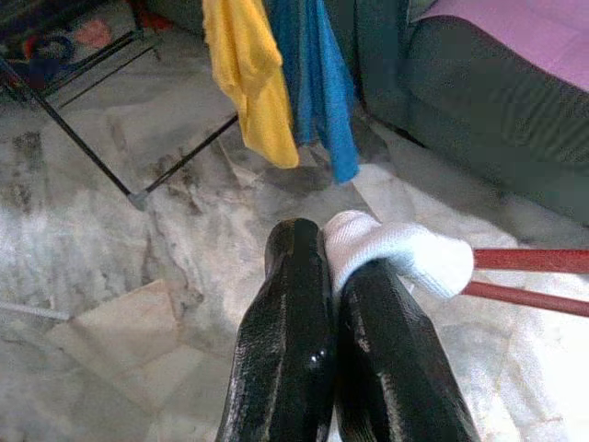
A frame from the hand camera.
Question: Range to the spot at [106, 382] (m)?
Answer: 0.831

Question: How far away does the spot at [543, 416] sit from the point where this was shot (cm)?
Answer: 71.9

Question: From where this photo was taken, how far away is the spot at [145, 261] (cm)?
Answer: 97.3

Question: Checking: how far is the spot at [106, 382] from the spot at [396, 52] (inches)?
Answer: 39.2

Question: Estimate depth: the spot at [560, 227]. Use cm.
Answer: 91.1

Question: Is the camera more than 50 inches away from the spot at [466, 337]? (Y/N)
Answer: N

